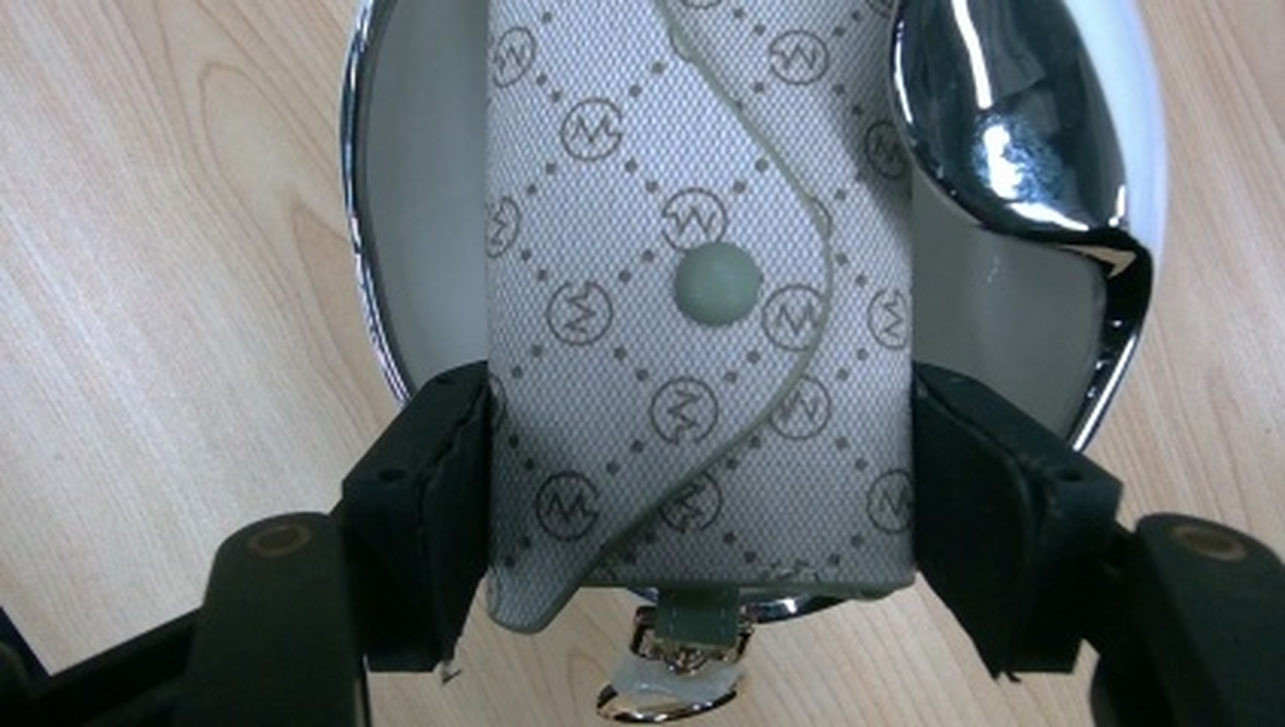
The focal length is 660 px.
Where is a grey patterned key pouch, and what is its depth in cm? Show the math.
Pixel: (689, 304)
Edge pixels: (493, 315), (908, 311)
Size in the image = sqrt((908 - 493)^2 + (315 - 311)^2) = 415 px
Physical size ≈ 5.2 cm
Depth = focal length * physical size / size in the image = 660 * 5.2 / 415 = 8.3 cm
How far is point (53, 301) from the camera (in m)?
0.18
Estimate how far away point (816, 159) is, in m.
0.08
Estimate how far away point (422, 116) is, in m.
0.11
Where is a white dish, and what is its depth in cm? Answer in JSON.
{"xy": [416, 228], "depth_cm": 12.4}
